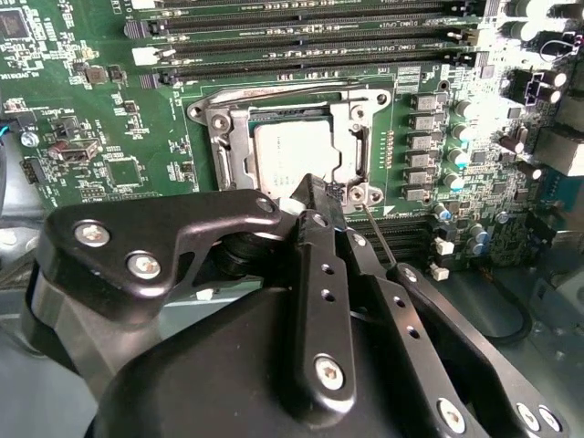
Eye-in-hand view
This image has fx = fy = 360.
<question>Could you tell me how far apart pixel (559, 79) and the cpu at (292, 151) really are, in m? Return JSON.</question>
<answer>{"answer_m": 0.133}</answer>
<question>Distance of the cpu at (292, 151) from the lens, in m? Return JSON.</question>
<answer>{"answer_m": 0.187}</answer>
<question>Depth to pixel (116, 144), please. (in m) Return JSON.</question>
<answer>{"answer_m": 0.188}</answer>
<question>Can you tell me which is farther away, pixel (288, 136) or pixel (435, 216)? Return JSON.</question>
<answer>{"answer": "pixel (435, 216)"}</answer>
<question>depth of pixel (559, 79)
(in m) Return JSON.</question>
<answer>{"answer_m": 0.172}</answer>
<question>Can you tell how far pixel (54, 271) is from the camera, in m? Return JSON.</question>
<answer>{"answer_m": 0.067}</answer>
